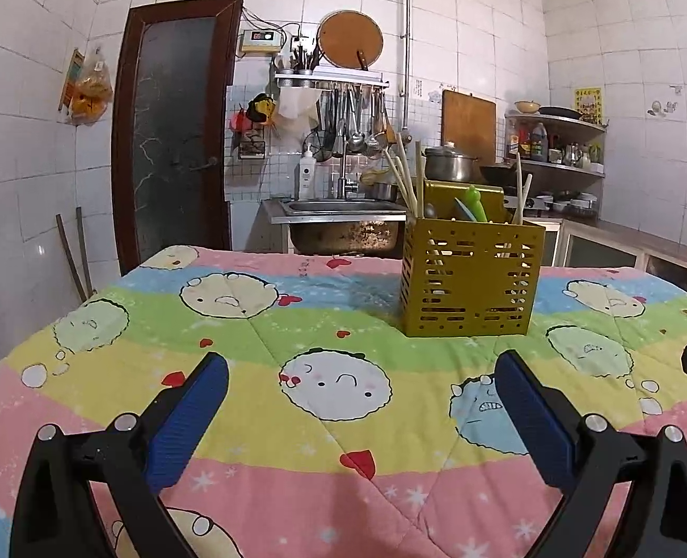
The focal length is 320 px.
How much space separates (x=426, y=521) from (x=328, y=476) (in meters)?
0.064

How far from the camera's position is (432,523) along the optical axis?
0.448 feet

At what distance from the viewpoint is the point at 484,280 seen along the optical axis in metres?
0.320

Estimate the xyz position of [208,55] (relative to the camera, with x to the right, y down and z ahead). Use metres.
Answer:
(-0.691, -1.097, 1.239)

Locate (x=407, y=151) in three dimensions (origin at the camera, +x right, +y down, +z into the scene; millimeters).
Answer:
(345, -691, 1648)

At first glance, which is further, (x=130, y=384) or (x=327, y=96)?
(x=327, y=96)

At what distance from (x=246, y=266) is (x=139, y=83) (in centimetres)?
145.4

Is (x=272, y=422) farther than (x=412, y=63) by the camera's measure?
No

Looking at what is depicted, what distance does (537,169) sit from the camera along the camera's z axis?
1.924 m

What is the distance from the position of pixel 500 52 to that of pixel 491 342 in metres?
2.277

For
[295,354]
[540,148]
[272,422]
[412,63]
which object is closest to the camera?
[272,422]

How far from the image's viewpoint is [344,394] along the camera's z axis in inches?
9.87

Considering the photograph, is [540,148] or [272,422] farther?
[540,148]

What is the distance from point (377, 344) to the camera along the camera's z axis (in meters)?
0.324

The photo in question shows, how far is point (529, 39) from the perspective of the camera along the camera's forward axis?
1657mm

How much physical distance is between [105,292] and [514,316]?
1.739 ft

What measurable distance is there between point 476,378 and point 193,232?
158.0cm

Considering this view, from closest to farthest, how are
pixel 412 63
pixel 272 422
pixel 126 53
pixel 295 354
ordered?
1. pixel 272 422
2. pixel 295 354
3. pixel 126 53
4. pixel 412 63

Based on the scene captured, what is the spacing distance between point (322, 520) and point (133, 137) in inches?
68.80

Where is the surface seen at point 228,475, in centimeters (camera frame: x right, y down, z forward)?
(-7.2, 12.0, 16.4)

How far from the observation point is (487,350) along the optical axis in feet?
1.001

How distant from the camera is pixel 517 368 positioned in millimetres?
90

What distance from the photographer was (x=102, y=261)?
4.555ft
